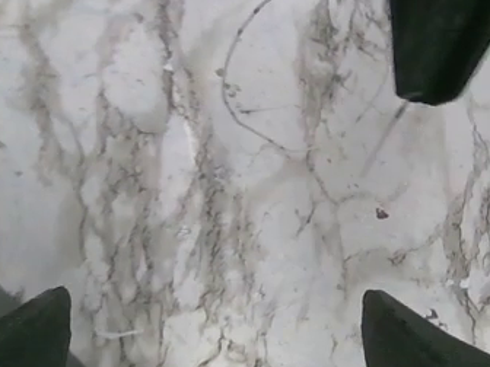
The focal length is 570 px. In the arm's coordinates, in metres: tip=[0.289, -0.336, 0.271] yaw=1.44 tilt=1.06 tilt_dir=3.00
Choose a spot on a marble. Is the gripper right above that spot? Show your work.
Marble: at (215, 235)
Where the gripper would land: (226, 325)
Gap right in the picture ~ -0.008 m
Gap up in the picture ~ 0.063 m
Picture right, in the arm's axes = (cos(yaw), sin(yaw)) = (cos(1.44), sin(1.44)) = (0.130, 0.991)
Picture up, in the arm's axes = (-sin(yaw), cos(yaw)) = (-0.991, 0.130)
Move = gap right * picture right + gap up * picture up = -0.008 * (0.130, 0.991) + 0.063 * (-0.991, 0.130) = (-0.063, 0.000) m
Target = tip + move = (0.289, -0.336) + (-0.063, 0.000) = (0.226, -0.336) m
Length of the move = sqrt((-0.063)**2 + 0.000**2) = 0.063 m
Lined up (within 0.02 m)? 0.063 >= 0.02, so no
